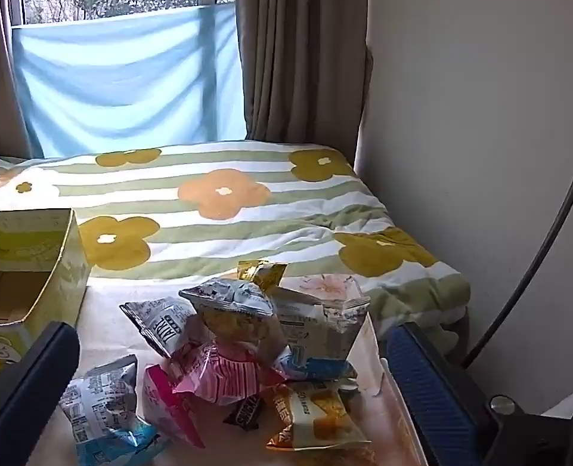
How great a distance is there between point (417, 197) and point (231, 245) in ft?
2.053

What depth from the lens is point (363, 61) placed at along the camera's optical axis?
1.350 metres

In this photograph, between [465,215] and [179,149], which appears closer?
[465,215]

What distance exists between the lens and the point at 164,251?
89.9 centimetres

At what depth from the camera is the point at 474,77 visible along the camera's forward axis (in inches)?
31.16

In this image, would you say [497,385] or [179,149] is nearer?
[497,385]

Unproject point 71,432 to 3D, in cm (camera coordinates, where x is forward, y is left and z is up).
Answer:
(32.5, 23.8, -23.8)

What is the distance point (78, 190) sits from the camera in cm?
108.4

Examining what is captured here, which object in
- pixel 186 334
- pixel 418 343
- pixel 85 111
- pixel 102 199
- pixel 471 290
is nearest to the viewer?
pixel 418 343

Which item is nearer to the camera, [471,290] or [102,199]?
[471,290]

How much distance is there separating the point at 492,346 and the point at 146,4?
175.5 centimetres

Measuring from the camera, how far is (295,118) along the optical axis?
4.997 feet

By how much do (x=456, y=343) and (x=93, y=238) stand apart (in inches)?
39.10

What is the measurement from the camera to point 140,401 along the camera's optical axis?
0.381 meters

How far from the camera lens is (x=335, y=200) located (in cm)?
112.0

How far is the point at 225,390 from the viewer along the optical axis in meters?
0.347

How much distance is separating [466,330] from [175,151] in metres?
1.159

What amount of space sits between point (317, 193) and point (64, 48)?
1262 millimetres

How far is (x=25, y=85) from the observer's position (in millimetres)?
1270

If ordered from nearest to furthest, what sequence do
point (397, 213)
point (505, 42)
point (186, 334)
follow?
point (186, 334)
point (505, 42)
point (397, 213)

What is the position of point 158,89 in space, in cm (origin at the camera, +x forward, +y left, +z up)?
(147.5, 55.5, 64.2)

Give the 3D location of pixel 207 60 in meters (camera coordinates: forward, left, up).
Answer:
(1.459, 0.330, 0.760)

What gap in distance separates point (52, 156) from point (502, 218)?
6.040 feet
